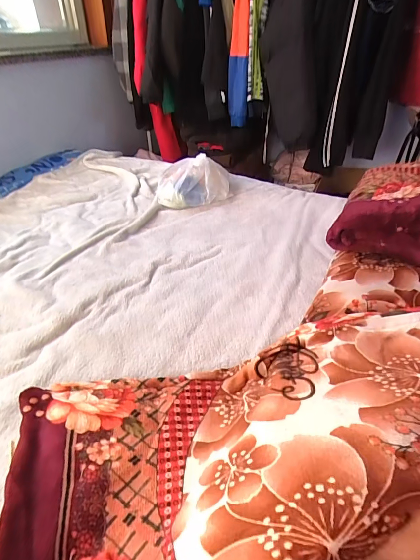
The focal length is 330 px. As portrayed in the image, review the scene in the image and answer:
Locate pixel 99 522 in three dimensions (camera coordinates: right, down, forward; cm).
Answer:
(-13.2, 28.9, 39.9)

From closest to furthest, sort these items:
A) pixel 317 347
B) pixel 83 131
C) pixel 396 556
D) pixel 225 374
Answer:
pixel 396 556 < pixel 317 347 < pixel 225 374 < pixel 83 131

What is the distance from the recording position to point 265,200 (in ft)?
3.48

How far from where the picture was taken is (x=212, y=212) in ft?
3.29

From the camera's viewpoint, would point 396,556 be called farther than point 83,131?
No

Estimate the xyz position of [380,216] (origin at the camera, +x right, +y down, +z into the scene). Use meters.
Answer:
(0.345, -0.128, 0.678)

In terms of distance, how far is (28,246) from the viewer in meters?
0.85

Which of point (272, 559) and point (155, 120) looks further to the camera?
point (155, 120)

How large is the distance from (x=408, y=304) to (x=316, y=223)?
0.43 m

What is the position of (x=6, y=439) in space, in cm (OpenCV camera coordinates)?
(-29.9, 23.5, 49.3)

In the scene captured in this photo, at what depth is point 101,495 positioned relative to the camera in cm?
41.9

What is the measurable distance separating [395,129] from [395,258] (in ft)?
3.26

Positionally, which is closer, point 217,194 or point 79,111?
point 217,194

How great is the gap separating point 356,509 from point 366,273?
451mm

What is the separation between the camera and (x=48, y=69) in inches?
45.99

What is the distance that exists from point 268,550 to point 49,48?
4.771 feet

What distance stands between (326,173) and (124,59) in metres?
0.91

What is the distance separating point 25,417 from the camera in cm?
49.2

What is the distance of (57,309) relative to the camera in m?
0.69

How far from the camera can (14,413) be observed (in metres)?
0.52

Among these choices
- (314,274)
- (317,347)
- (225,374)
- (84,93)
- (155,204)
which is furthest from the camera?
(84,93)

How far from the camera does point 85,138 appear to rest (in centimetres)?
144.5

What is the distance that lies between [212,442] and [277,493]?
0.17 meters
